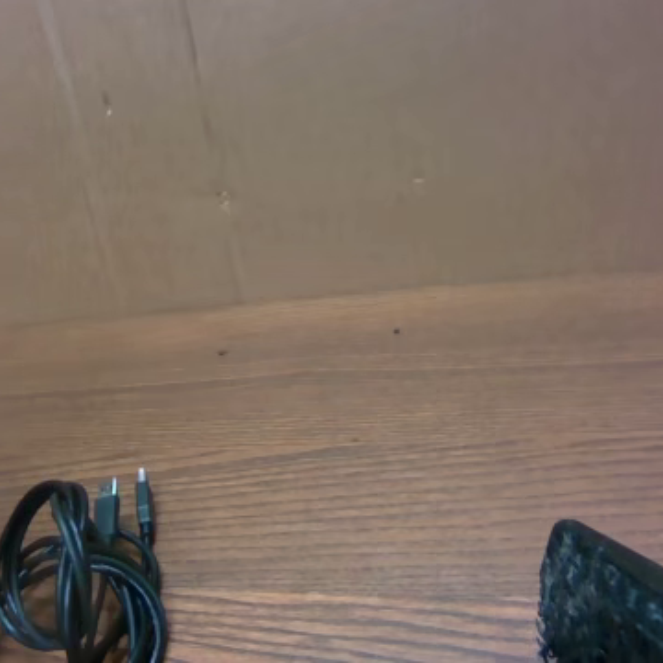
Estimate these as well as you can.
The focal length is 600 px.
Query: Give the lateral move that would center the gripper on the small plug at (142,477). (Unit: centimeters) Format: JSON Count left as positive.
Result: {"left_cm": 7.4}
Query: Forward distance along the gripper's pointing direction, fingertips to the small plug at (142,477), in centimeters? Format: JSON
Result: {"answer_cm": 23.9}
